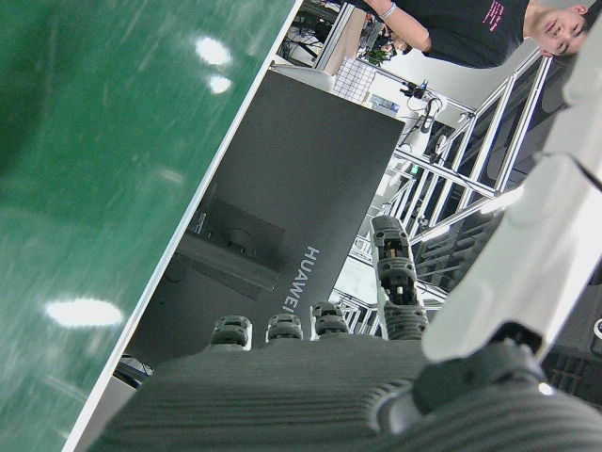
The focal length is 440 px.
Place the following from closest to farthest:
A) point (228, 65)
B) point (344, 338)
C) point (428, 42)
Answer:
1. point (344, 338)
2. point (228, 65)
3. point (428, 42)

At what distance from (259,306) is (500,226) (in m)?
0.636

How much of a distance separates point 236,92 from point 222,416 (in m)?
0.248

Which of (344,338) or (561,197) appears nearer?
(561,197)

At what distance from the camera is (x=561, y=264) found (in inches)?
2.75

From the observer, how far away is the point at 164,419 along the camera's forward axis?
81 millimetres

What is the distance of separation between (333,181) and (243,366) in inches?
22.50

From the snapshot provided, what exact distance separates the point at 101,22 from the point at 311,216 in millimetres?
505

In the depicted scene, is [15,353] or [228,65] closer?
[15,353]

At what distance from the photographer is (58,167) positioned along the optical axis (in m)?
0.178

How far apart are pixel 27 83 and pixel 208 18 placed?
0.371ft

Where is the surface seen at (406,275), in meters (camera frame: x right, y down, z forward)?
(0.048, 0.021, 0.199)

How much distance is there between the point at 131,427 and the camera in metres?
0.082

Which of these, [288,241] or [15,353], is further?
[288,241]

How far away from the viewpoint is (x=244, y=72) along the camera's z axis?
0.952 feet

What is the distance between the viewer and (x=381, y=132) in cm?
63.1

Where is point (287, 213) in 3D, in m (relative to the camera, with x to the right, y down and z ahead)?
(-0.023, -0.025, 0.671)

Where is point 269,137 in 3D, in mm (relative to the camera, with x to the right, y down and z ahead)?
(-50, -140, 670)

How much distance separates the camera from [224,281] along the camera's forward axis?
702mm

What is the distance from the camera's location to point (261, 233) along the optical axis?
68.3 centimetres

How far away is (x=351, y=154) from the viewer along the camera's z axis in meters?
0.643

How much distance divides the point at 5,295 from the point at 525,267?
0.194 meters

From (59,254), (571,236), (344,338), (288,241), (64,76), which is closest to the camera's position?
(571,236)
